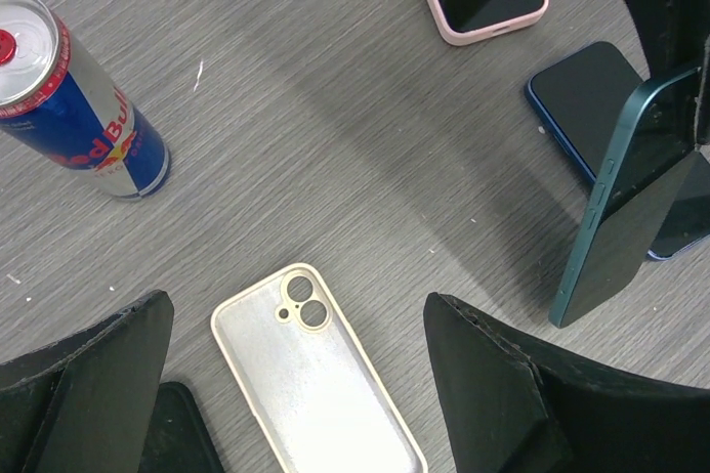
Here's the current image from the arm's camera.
left or right from the fingertips to the cream phone case at (333, 425) - right
fingertip plane to the Red Bull can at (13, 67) - 3 in
L/R of the teal phone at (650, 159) w.r.t. gripper - right
hand lateral shift for the Red Bull can - left by 4 in
tool tip to the teal phone along axis - 3 in
